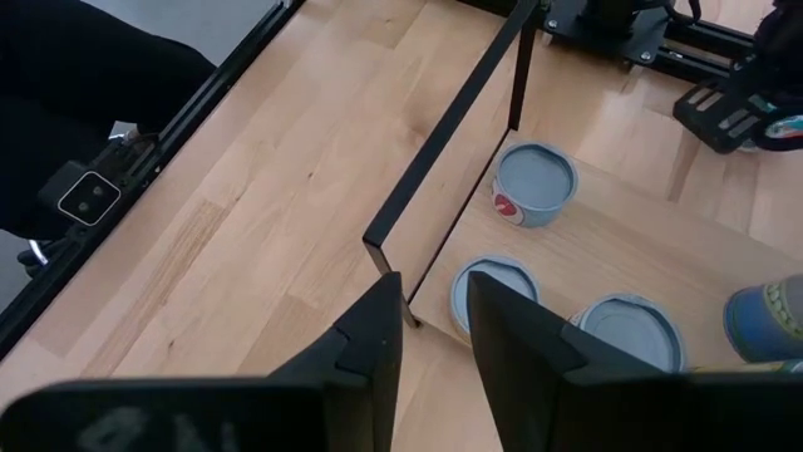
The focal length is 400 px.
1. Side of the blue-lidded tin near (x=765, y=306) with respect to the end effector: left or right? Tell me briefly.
It's right for the blue-lidded tin near (x=765, y=306).
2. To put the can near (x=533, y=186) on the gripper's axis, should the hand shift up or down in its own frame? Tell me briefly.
Go down.
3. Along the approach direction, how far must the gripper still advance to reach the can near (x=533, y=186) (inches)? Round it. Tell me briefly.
9 inches along the approach axis.
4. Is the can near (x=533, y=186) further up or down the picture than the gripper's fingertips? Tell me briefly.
In the picture, the can near (x=533, y=186) appears further up.
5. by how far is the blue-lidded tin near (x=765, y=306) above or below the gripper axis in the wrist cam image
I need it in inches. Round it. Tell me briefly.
4 inches down in the wrist view.
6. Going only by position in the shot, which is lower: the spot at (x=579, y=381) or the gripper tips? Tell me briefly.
In the shot, the spot at (x=579, y=381) appears lower than the gripper tips.
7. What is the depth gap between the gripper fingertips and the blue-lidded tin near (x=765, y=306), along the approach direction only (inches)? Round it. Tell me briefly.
6 inches along the approach axis.
